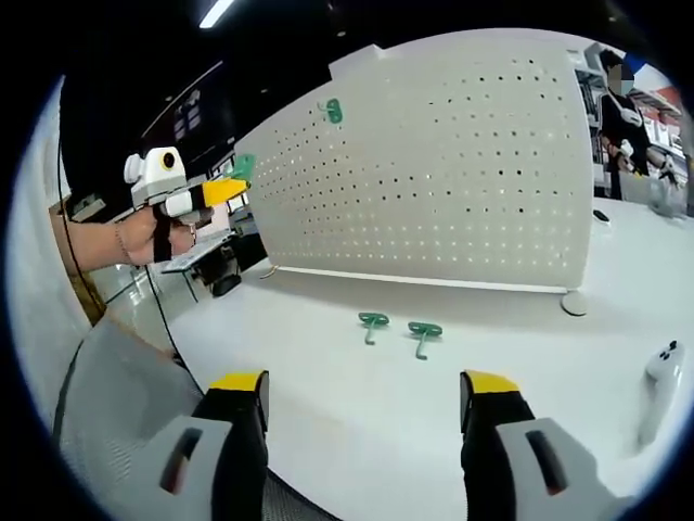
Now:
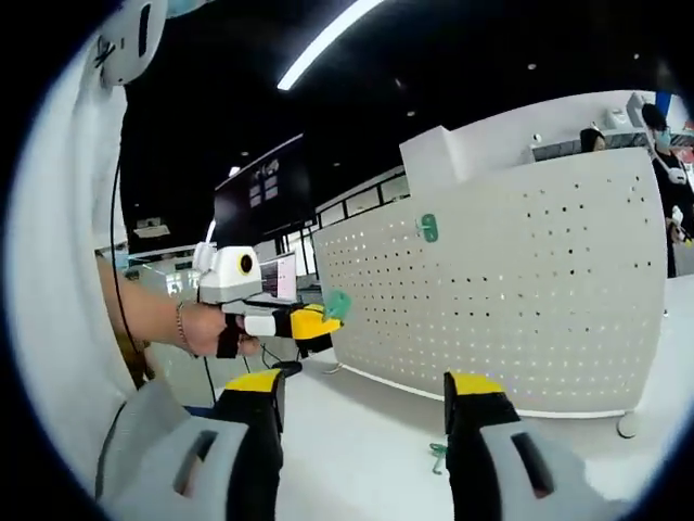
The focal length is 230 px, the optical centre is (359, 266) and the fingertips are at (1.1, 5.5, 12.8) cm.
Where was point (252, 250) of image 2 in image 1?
[174, 148]
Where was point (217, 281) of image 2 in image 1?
[144, 181]
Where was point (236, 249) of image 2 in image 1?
[159, 149]
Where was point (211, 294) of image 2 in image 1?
[141, 196]
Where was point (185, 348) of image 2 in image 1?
[127, 262]
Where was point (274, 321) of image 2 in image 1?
[190, 196]
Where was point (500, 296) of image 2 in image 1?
[425, 176]
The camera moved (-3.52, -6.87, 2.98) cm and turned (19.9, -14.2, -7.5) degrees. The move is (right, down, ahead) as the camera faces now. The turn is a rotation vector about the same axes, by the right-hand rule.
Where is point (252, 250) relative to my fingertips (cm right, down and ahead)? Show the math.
In image 1: (174, 148)
Lens distortion: too large to triangulate
Depth by eye ≈ 26.2 cm
Right of the camera ≈ -13.3 cm
Down from the camera ≈ -2.0 cm
Offset = (right, down, depth) − fingertips = (-13.3, -2.0, 26.2) − (1.1, 5.5, 12.8) = (-14.4, -7.5, 13.4) cm
Between the fingers? no
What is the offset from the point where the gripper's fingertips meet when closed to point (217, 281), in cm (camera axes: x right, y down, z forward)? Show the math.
In image 1: (144, 181)
Lens distortion: too large to triangulate
Depth by eye ≈ 22.1 cm
Right of the camera ≈ -15.9 cm
Down from the camera ≈ 1.7 cm
Offset = (right, down, depth) − fingertips = (-15.9, 1.7, 22.1) − (1.1, 5.5, 12.8) = (-17.0, -3.8, 9.3) cm
Between the fingers? no
